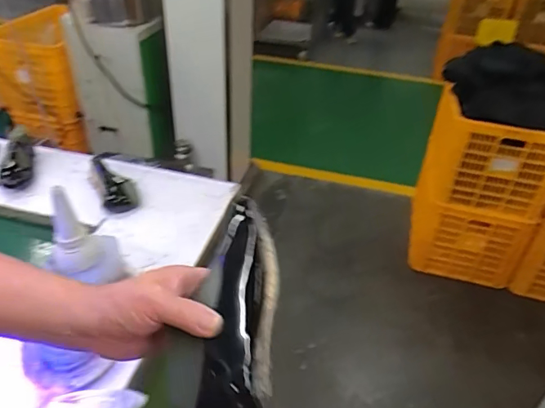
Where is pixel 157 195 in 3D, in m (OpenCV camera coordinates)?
(-0.282, -0.021, 1.125)

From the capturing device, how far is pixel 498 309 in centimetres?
185.0

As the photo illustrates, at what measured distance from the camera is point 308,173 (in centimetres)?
263.3

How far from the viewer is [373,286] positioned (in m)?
1.871

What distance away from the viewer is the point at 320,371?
5.269 ft

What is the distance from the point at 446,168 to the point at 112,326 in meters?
1.656

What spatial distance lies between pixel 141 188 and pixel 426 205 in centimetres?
129.5

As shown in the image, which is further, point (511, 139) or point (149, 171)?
point (511, 139)

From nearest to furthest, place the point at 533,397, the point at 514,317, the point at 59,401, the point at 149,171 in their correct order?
the point at 59,401 < the point at 149,171 < the point at 533,397 < the point at 514,317

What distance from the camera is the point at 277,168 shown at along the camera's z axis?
263.1 centimetres

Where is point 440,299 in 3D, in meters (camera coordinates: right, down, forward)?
(0.684, 0.390, 1.870)

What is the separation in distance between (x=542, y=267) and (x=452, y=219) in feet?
1.353

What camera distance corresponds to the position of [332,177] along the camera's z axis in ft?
8.669

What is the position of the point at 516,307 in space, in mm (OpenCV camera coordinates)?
(997, 422, 1877)

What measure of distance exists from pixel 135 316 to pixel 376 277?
1.644m

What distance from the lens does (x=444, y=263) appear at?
198.3 centimetres

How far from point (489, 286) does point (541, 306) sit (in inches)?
8.03

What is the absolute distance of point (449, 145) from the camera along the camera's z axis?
182.3cm

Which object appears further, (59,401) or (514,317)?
(514,317)

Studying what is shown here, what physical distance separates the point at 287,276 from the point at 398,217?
697mm

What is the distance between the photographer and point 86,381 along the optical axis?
2.303ft

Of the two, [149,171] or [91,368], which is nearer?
[91,368]

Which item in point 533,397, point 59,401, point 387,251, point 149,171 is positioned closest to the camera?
point 59,401
